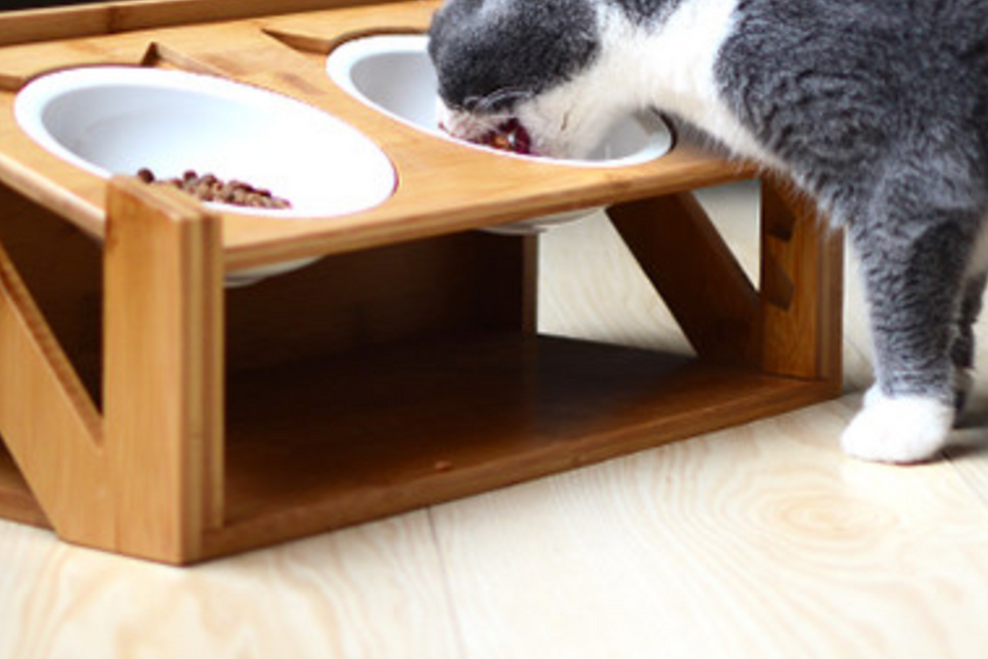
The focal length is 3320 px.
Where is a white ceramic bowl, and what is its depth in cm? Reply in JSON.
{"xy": [209, 138], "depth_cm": 121.9}
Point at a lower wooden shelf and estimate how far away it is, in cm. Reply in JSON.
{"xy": [399, 429], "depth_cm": 119.5}
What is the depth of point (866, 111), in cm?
117.1
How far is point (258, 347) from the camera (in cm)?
126.4
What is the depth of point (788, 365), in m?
1.274
